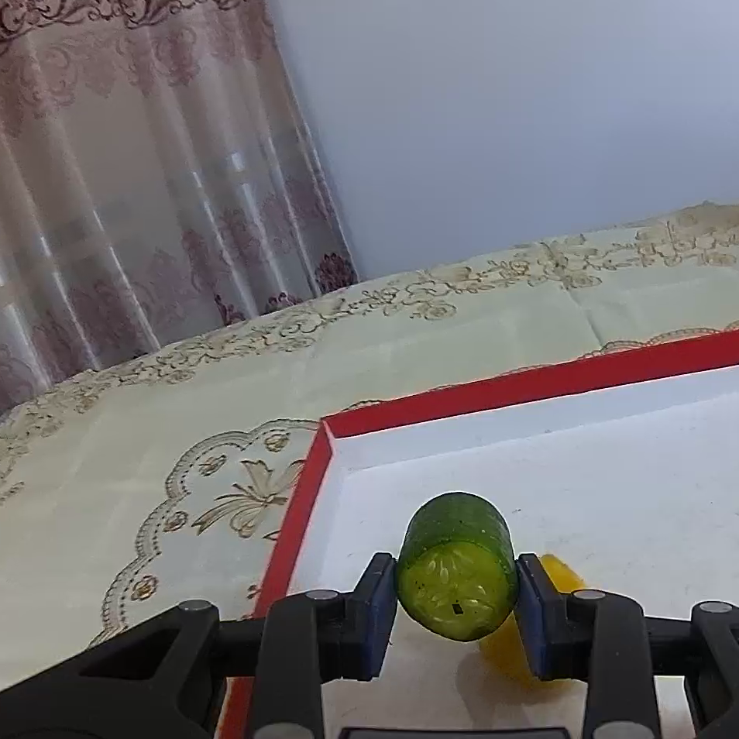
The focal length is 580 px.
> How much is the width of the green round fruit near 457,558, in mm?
26
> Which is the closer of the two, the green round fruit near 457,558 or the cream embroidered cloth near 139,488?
green round fruit
